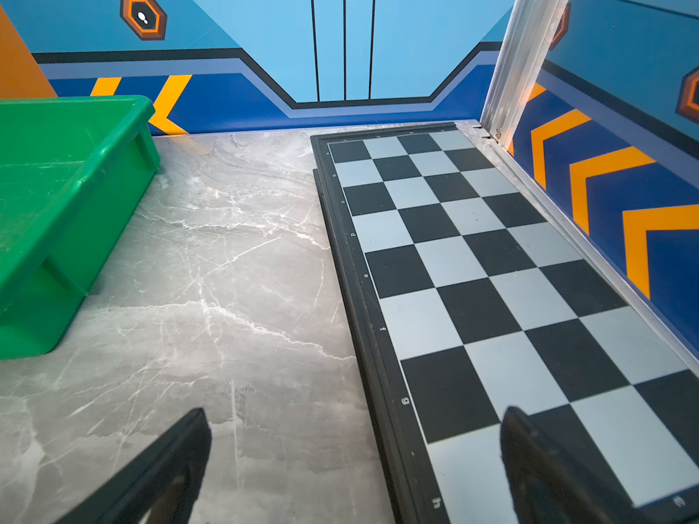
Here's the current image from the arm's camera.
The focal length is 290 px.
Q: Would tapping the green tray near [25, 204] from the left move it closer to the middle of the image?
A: yes
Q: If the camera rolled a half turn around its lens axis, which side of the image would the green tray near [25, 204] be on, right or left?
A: right
